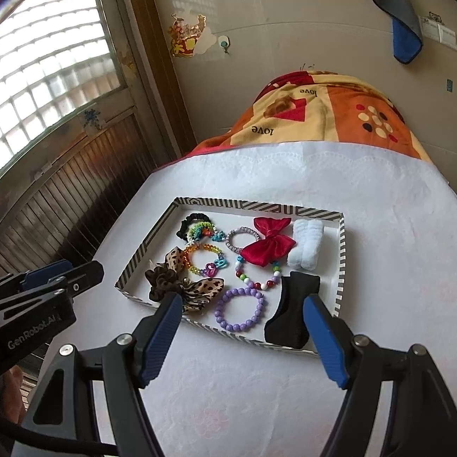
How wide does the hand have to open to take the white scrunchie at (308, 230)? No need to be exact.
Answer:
Approx. 36 mm.
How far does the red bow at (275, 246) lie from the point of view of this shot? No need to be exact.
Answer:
Approx. 320 mm.
